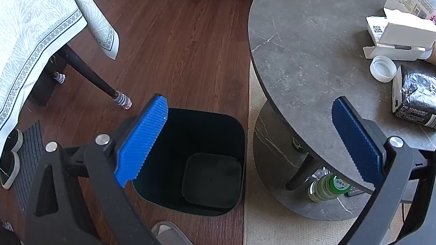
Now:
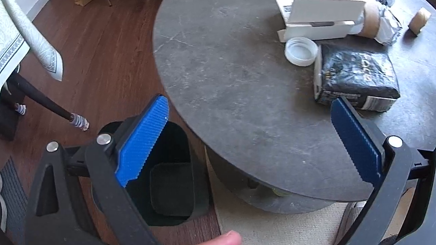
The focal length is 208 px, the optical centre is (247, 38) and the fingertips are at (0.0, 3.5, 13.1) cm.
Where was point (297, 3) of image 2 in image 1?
[389, 27]
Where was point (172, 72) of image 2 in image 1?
[272, 73]
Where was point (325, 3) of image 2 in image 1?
[410, 30]
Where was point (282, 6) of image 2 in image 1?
[372, 26]
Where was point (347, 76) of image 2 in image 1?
[420, 96]
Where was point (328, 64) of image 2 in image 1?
[407, 83]
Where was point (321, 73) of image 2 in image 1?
[401, 90]
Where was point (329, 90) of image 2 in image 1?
[407, 105]
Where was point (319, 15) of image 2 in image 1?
[403, 39]
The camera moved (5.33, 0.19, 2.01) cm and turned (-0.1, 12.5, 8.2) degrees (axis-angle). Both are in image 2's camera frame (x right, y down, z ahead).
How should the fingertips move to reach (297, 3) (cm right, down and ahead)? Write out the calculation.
Match in image 1: (389, 27)
Lens distortion: too large to triangulate
Estimated depth ≈ 17.1 cm
Right of the camera = (x - centre x) · depth / focal length = (297 - 247) · 17.1 / 208 = 4.1 cm
Down from the camera = (y - centre y) · depth / focal length = (3 - 38) · 17.1 / 208 = -2.9 cm
From the fingertips = (right, down, depth) - fingertips = (4.1, -2.9, 17.1) - (0.0, 3.5, 13.1) = (4.1, -6.4, 4.0) cm
Between the fingers? no
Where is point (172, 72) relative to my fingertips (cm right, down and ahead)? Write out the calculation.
Match in image 1: (272, 73)
Lens distortion: too large to triangulate
Estimated depth ≈ 17.7 cm
Right of the camera ≈ -6.8 cm
Down from the camera ≈ 3.0 cm
From the fingertips = (right, down, depth) - fingertips = (-6.8, 3.0, 17.7) - (0.0, 3.5, 13.1) = (-6.8, -0.5, 4.6) cm
Between the fingers? no
